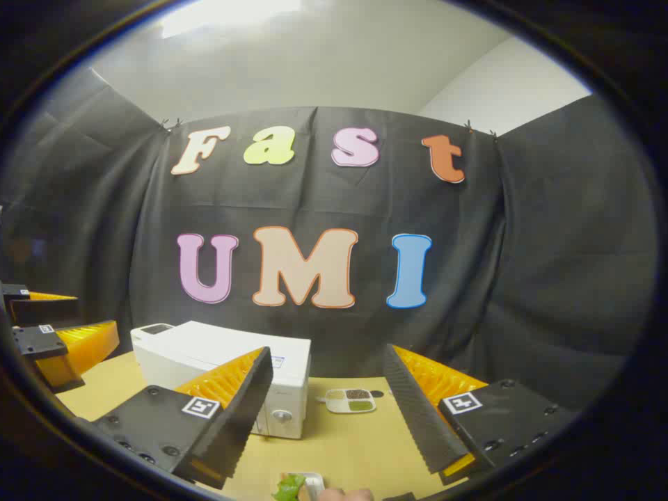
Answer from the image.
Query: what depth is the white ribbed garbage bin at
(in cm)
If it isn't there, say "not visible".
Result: not visible
Query: Tell me the distance between the spot at pixel (x=154, y=172) and the spot at pixel (x=488, y=252). (in cm)
Result: Roughly 165.6 centimeters.
Query: Estimate how far from the lens the compartmented tray is. (in cm)
If it isn't there, say "not visible".
Result: It's 57.2 centimeters away.
